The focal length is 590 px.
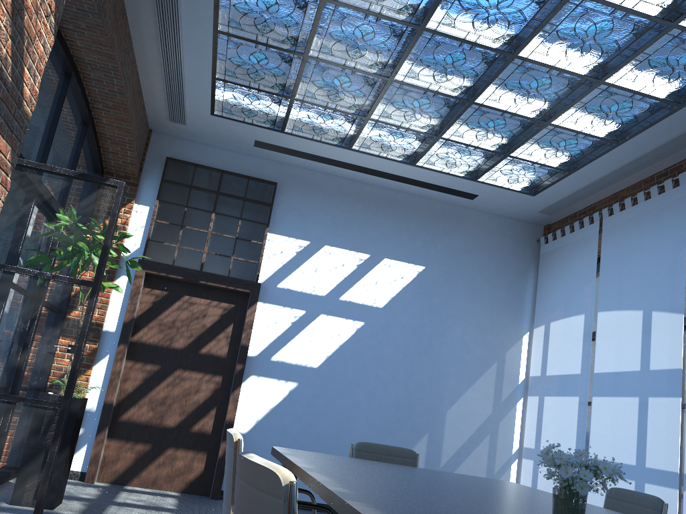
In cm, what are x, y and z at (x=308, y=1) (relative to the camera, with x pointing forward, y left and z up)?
(442, 26, 208)

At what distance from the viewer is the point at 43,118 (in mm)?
4777

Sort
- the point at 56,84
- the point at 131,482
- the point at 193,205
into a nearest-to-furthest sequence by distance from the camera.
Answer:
the point at 56,84, the point at 131,482, the point at 193,205

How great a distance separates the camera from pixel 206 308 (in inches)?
271

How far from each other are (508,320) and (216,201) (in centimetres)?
397

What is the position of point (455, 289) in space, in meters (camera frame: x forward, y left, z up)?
(7.59, -1.44, -0.11)

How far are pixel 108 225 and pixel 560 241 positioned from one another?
215 inches

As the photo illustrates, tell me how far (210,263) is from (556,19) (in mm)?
4389

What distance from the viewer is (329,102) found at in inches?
228

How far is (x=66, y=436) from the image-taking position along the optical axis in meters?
4.85

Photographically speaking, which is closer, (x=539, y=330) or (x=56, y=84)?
(x=56, y=84)

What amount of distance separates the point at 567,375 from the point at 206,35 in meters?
5.14

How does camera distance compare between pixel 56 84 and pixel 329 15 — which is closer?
pixel 329 15

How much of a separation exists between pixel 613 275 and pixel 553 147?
1520 millimetres

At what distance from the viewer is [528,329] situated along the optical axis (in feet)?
25.3

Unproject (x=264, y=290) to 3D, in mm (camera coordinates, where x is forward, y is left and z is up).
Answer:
(7033, 925, -112)

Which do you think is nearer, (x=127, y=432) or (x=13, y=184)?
(x=13, y=184)

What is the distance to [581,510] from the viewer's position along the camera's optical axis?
2.13 meters

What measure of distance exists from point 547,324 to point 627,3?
419 centimetres

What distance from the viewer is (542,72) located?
15.8ft

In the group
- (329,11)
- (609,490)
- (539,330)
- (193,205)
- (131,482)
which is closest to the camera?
(609,490)

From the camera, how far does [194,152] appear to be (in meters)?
7.14

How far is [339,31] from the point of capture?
4704 mm
